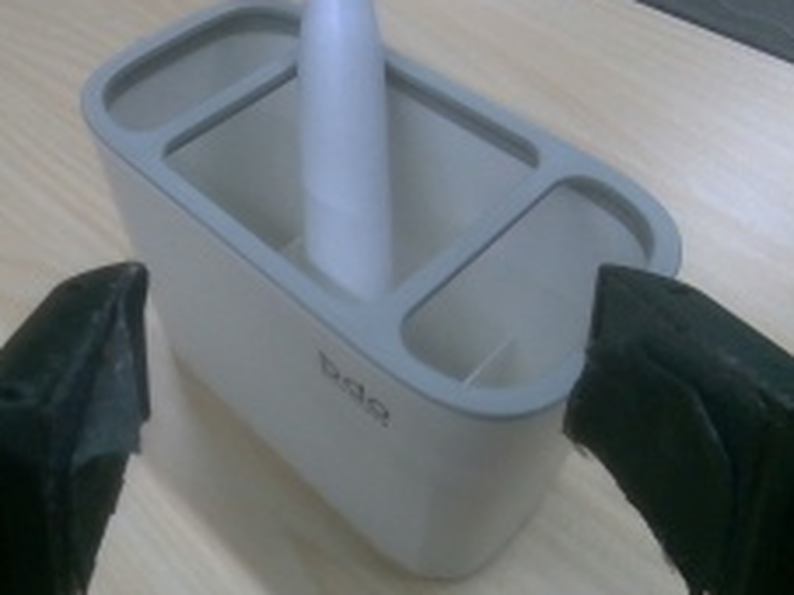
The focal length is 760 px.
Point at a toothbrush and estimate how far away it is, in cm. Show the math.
Location: (344, 138)
Endpoints: (298, 71), (382, 68)
Size in pixels = √((382 - 298)² + (71 - 68)²) = 84 px
True size ≈ 2.2 cm
Distance = focal length · true size / size in pixels = 760 · 2.2 / 84 = 19.9 cm
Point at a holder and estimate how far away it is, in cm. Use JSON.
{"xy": [379, 369], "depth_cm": 14.7}
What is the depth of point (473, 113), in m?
0.19
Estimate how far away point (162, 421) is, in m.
0.26
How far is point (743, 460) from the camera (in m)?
0.07
